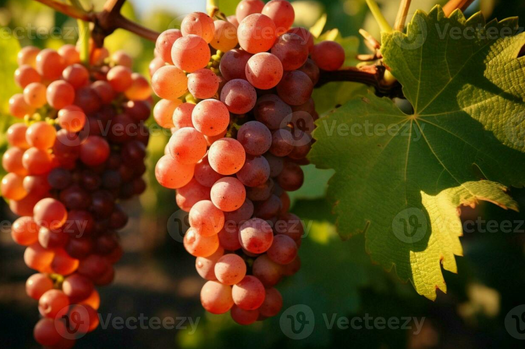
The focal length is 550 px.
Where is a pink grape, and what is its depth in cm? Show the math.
Pixel: (190, 53)
Edges: (171, 52), (209, 53)
Span in pixels = sqrt((209 - 171)^2 + (53 - 52)^2) = 38 px
Physical span: about 1.7 cm
Depth = focal length * physical span / span in pixels = 550 * 1.7 / 38 = 24.6 cm
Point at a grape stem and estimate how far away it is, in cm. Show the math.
Pixel: (364, 78)
Edges: (319, 72), (401, 86)
Span in pixels = sqrt((401 - 319)^2 + (86 - 72)^2) = 83 px
Physical span: about 4.0 cm
Depth = focal length * physical span / span in pixels = 550 * 4.0 / 83 = 26.5 cm
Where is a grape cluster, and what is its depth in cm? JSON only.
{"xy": [239, 146], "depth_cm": 23.5}
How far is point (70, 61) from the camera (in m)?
0.32
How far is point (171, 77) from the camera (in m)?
0.25
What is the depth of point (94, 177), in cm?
30.8
